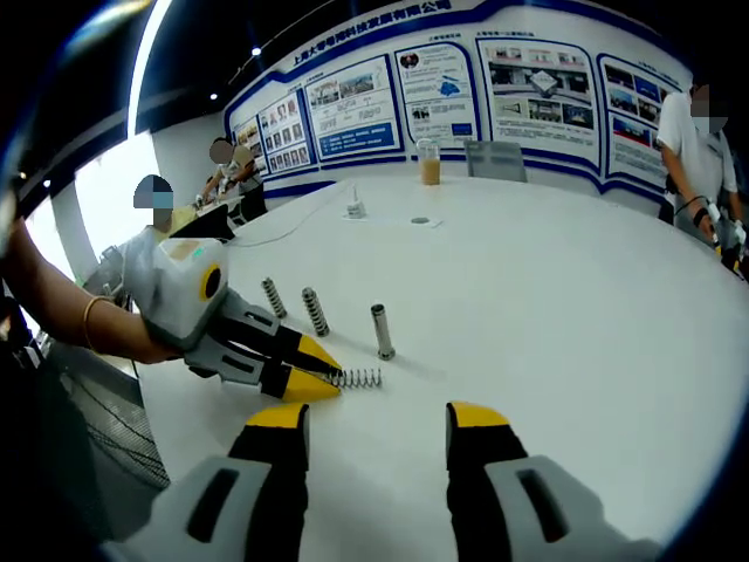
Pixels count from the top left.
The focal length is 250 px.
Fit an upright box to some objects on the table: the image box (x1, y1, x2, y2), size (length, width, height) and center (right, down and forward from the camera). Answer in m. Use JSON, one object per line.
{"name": "metal pin", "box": [371, 303, 396, 361], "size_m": [0.014, 0.011, 0.057], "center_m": [0.008, 0.047, 0.213]}

